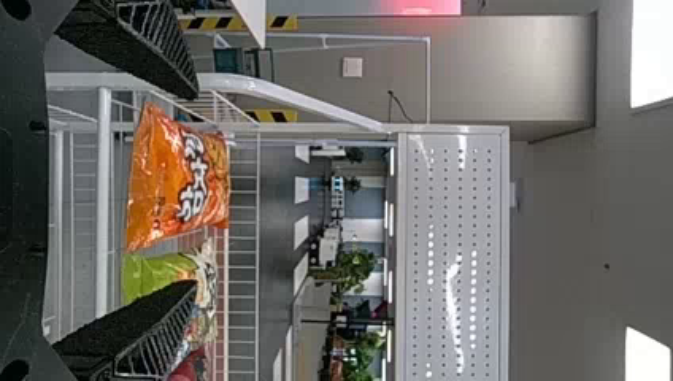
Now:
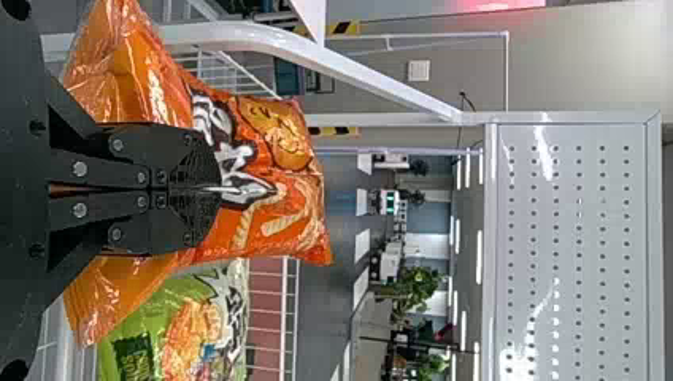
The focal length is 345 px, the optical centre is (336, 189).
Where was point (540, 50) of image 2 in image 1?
[456, 54]
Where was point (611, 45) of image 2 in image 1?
[511, 54]
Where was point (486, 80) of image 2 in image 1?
[411, 79]
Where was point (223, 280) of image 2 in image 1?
[200, 257]
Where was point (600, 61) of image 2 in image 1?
[503, 67]
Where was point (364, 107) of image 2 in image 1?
hidden
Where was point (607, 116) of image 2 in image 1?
[477, 129]
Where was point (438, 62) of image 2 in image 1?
[370, 62]
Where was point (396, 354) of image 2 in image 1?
[335, 335]
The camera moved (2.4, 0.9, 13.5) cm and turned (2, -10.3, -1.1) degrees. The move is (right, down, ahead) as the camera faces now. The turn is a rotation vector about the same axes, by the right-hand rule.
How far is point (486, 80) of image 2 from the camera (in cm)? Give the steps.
Match in image 1: (411, 79)
Lens distortion: small
Corrected for the turn = (411, 79) rotated by (-2, 10.3, 1.1) degrees = (480, 88)
Shift in y = 88 − 80 = 8 px, too small to triangulate
Estimated depth ≈ 194.5 cm
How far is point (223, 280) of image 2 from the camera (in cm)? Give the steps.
Match in image 1: (200, 257)
Lens distortion: small
Corrected for the turn = (200, 257) rotated by (-2, 10.3, 1.1) degrees = (266, 264)
Shift in x = 266 − 223 = 43 px
Pixels from centre = 266 − 336 = -70 px
Depth = (focal length × move right − pixels from centre × move ahead) ÷ shift = (345 × 2.4 − (-70) × 13.5) ÷ 43 = (828 − (-945)) ÷ 43 = 1773 ÷ 43 = 41.2 cm
